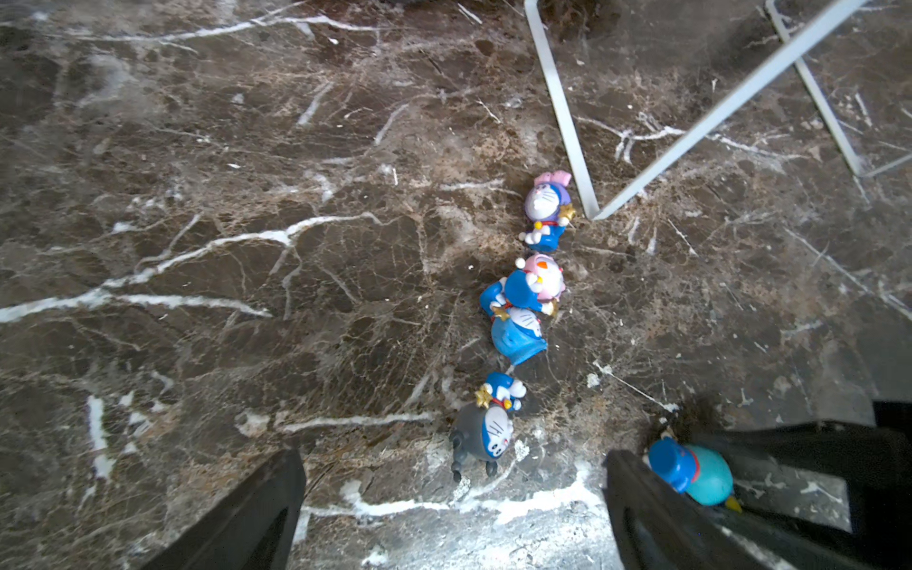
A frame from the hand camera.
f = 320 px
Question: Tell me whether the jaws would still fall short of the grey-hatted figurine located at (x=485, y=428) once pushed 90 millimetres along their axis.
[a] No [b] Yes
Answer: a

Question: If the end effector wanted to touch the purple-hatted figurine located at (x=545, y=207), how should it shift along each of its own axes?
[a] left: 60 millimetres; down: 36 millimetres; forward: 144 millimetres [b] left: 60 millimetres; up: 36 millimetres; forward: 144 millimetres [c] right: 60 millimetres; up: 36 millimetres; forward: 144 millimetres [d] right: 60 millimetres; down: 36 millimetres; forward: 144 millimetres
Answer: c

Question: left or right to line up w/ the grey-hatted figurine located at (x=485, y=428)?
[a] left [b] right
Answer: b

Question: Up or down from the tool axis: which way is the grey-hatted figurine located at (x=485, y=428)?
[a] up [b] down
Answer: b

